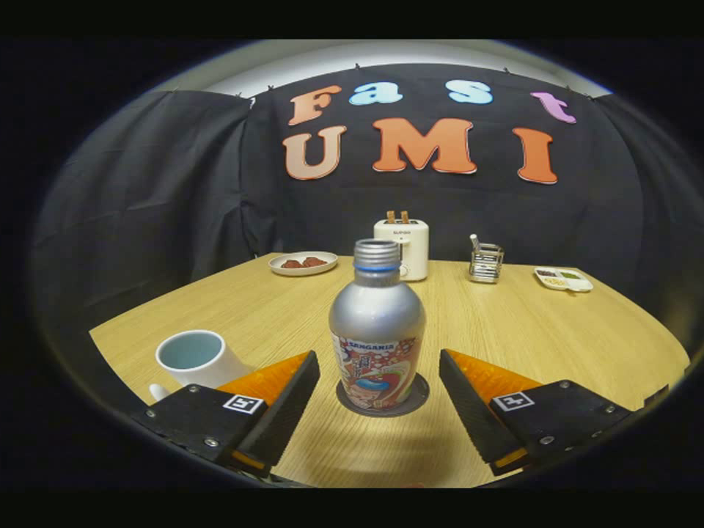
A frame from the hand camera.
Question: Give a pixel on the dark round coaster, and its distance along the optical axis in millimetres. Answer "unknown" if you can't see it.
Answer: (418, 400), 202 millimetres

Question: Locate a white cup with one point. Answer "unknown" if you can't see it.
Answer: (197, 358)

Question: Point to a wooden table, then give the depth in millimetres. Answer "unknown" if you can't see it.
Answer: (541, 330), 294 millimetres

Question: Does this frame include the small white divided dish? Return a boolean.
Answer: True

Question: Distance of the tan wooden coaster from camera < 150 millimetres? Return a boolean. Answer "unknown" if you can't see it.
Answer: unknown

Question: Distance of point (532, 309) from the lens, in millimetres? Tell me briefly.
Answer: Close to 369 millimetres.

